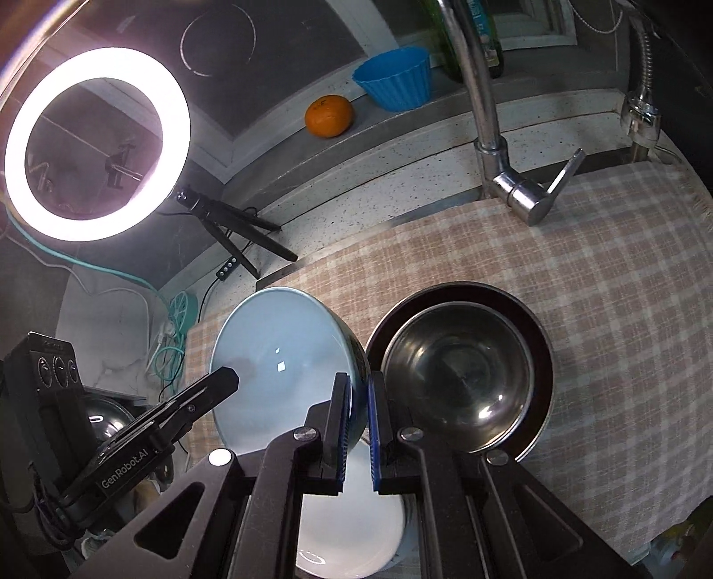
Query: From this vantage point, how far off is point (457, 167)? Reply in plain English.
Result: 341 millimeters.
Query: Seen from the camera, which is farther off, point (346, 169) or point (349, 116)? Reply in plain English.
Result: Point (346, 169) is the more distant one.
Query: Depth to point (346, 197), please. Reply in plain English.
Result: I'd say 424 millimeters.
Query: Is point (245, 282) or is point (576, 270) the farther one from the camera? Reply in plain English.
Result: Point (245, 282), by depth.
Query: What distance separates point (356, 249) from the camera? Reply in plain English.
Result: I'd estimate 334 millimeters.
